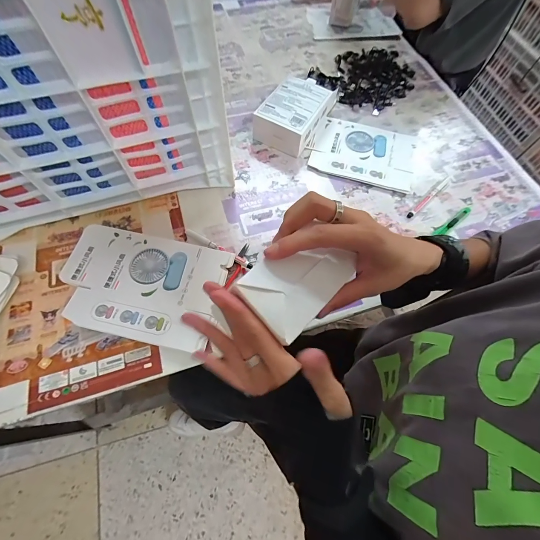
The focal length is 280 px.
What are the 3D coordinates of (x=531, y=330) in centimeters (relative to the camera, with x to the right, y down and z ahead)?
(20.0, 4.6, 21.3)

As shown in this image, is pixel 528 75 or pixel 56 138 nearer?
pixel 56 138

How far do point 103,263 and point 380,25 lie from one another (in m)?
1.02

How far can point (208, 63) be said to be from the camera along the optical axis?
0.35 metres

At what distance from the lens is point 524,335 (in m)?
0.21

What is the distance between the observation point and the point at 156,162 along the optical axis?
1.496ft

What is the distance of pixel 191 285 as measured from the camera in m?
0.44

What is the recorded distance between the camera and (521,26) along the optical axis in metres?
1.33

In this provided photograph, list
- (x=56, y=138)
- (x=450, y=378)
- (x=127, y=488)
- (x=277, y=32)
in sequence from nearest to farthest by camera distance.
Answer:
(x=450, y=378) → (x=56, y=138) → (x=277, y=32) → (x=127, y=488)

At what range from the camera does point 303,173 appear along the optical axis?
577 mm

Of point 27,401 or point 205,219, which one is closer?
point 27,401

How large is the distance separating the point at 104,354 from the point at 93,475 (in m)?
0.81

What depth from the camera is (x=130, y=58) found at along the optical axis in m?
0.32

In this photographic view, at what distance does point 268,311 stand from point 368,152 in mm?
533

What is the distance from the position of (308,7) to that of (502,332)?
1077mm

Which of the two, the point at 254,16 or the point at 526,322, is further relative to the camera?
the point at 254,16

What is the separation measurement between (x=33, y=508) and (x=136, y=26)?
4.293ft

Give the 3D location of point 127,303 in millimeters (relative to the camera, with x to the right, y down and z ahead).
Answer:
(-220, 51, 428)

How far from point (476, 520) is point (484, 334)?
13.3cm

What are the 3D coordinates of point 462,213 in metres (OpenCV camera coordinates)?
(0.374, -0.109, 0.539)

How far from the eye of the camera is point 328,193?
0.56 meters

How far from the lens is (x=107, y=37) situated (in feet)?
0.99

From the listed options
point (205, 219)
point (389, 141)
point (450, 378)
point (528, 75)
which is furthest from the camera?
point (528, 75)
